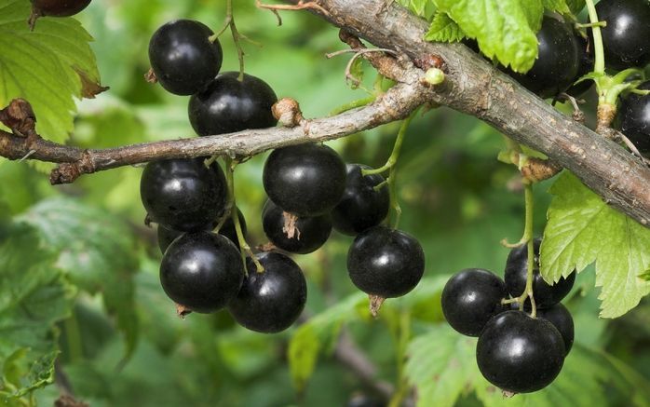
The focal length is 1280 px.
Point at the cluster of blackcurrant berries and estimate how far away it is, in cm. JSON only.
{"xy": [286, 210], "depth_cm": 15.7}
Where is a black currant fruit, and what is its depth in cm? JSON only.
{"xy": [520, 352], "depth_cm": 15.4}
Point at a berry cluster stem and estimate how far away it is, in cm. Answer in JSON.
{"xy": [393, 168], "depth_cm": 16.8}
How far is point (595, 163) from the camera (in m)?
0.151
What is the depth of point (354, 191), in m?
0.169
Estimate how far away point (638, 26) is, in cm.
15.9
